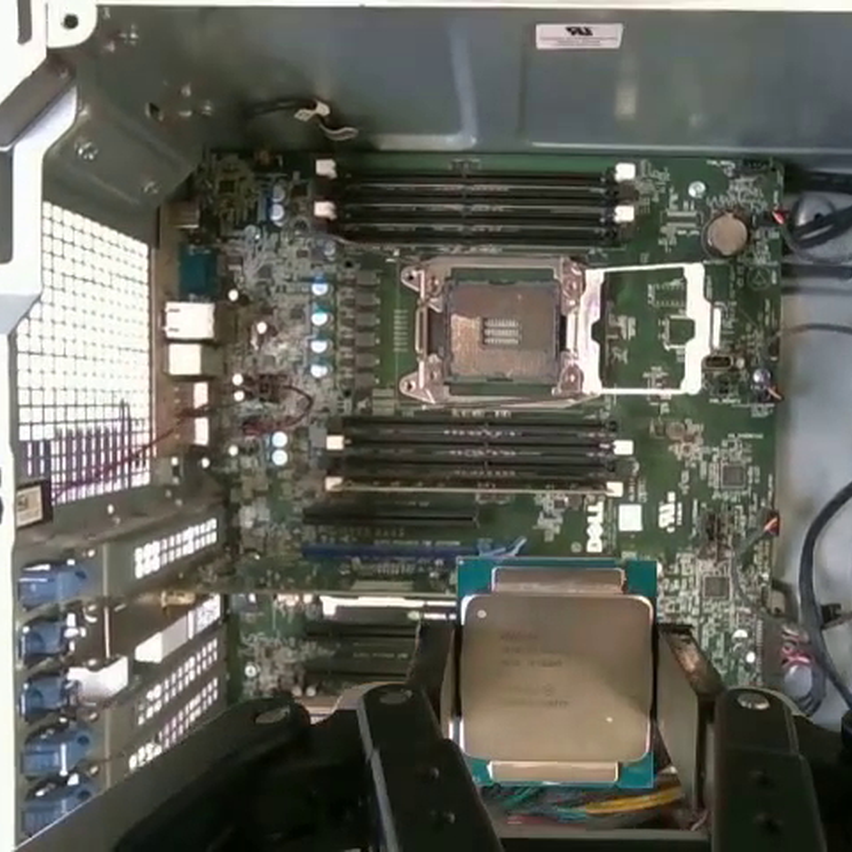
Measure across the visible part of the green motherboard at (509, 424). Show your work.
True span ≈ 28.5 cm
Endpoints: (219, 424), (773, 424)
Apparent span = 773 - 219 = 554 px
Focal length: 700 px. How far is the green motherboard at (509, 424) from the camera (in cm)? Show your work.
Depth = focal length * true span / apparent span = 700 * 28.5 / 554 = 36.0 cm
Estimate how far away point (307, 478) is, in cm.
36.3
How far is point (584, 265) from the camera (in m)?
0.358
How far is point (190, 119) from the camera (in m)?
0.299
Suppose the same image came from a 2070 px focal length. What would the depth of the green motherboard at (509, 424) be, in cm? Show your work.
Depth = focal length * true span / apparent span = 2070 * 28.5 / 554 = 106.5 cm
